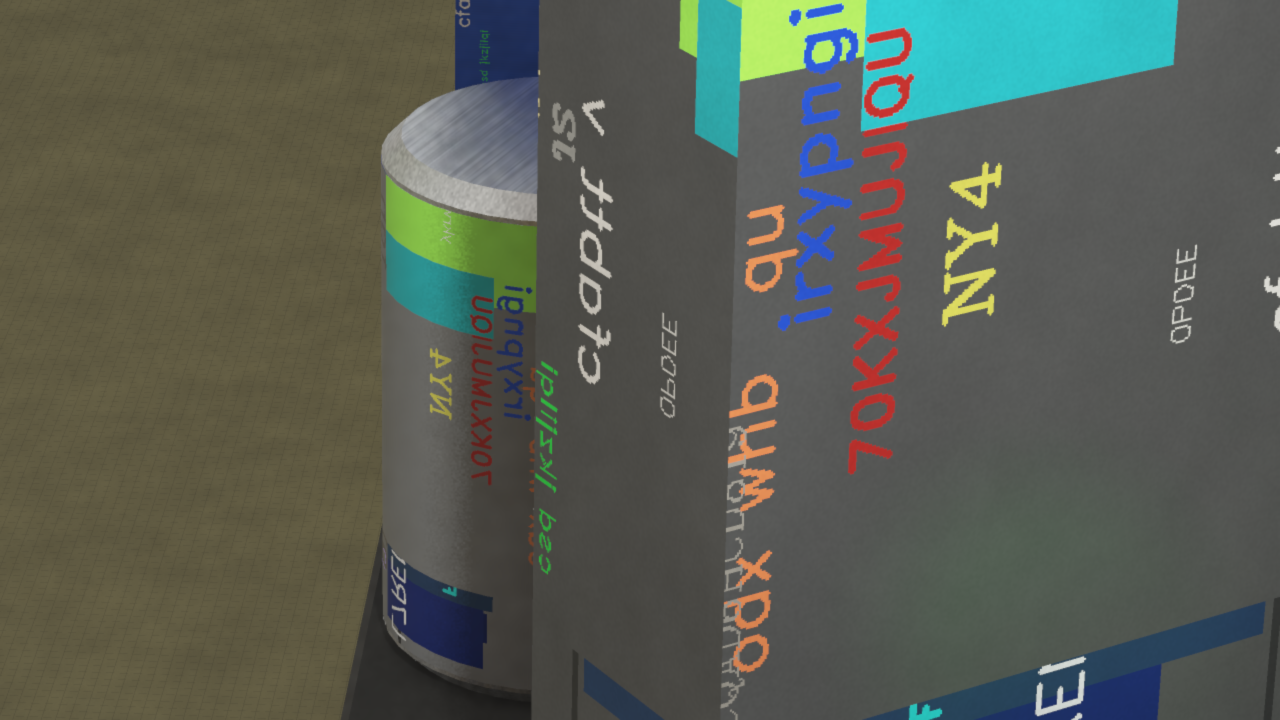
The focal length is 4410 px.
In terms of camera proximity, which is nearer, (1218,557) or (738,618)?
(738,618)

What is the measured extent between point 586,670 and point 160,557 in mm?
2128

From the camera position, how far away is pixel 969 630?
2.352 feet

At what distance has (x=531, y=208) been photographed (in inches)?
33.16

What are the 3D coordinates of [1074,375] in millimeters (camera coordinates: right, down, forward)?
(70, 2, 709)

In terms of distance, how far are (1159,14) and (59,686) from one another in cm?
204.3

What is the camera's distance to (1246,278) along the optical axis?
0.723 meters

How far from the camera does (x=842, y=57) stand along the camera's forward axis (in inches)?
25.99

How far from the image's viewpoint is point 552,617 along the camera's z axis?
28.95 inches

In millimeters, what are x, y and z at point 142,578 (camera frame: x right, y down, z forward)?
(-316, 139, 2807)

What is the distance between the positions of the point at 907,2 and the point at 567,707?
0.144 metres

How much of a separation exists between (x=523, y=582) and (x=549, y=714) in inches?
5.14

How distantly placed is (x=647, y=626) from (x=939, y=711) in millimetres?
51

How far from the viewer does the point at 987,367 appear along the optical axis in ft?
2.292

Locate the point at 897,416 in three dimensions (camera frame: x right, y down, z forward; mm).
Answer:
(40, 9, 692)

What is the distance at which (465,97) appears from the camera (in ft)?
2.922

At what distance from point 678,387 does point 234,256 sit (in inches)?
103.58

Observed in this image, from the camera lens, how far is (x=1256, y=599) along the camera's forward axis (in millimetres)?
751

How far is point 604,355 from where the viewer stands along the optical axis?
0.702 meters
